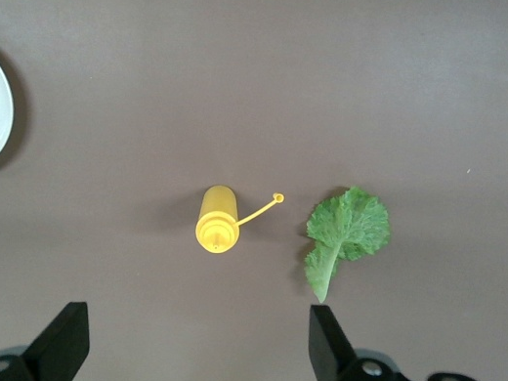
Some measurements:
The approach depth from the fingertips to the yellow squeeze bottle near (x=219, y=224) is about 24 centimetres.
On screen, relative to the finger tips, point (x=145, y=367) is lower.
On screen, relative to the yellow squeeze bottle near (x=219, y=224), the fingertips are lower.
